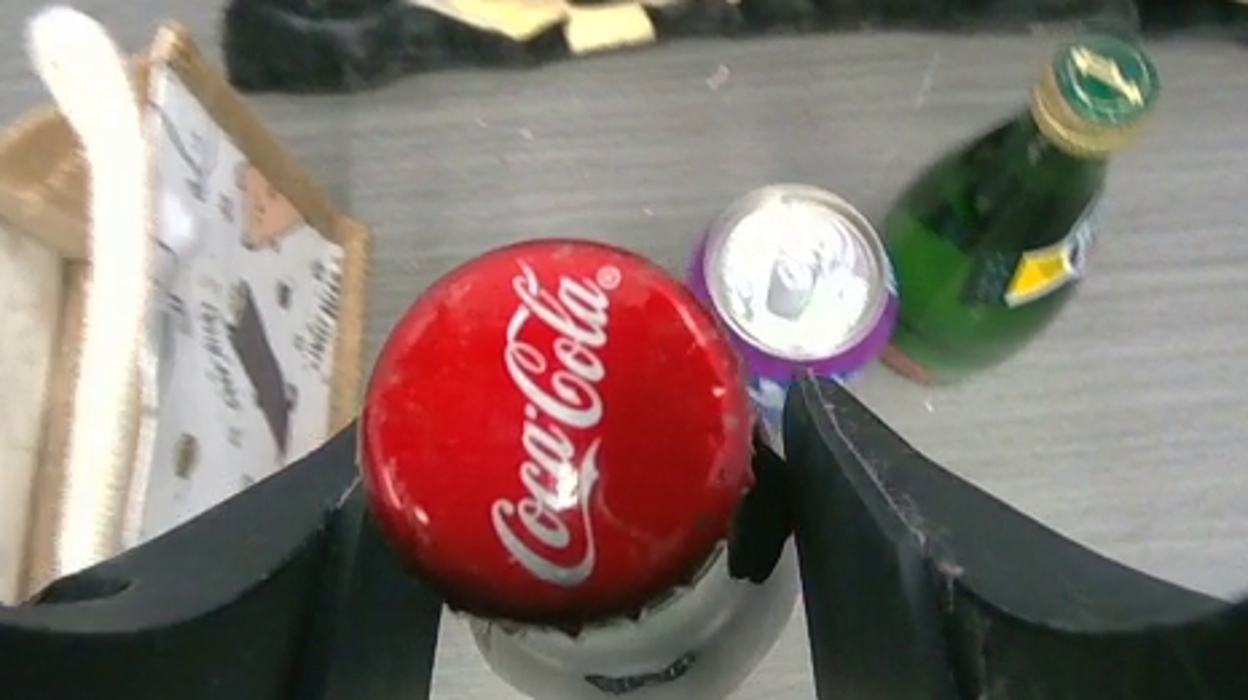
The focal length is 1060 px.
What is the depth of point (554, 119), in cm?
46.2
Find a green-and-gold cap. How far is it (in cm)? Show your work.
Location: (1096, 95)
Edges: (1060, 147), (1129, 44)
Apparent size = √((1129 − 1060)² + (147 − 44)²) = 124 px
True size ≈ 2.9 cm
Distance = focal length × true size / apparent size = 1060 × 2.9 / 124 = 24.8 cm
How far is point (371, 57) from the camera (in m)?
0.458
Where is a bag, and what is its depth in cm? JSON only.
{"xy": [106, 258], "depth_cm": 19.0}
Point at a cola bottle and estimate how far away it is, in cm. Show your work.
Location: (564, 459)
Edges: (445, 597), (738, 366)
Apparent size = √((738 − 445)² + (597 − 366)²) = 373 px
True size ≈ 3.4 cm
Distance = focal length × true size / apparent size = 1060 × 3.4 / 373 = 9.7 cm
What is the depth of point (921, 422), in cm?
41.2
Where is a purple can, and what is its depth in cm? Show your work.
Location: (793, 269)
Edges: (752, 194), (846, 378)
Apparent size = √((846 − 752)² + (378 − 194)²) = 207 px
True size ≈ 6.3 cm
Distance = focal length × true size / apparent size = 1060 × 6.3 / 207 = 32.3 cm
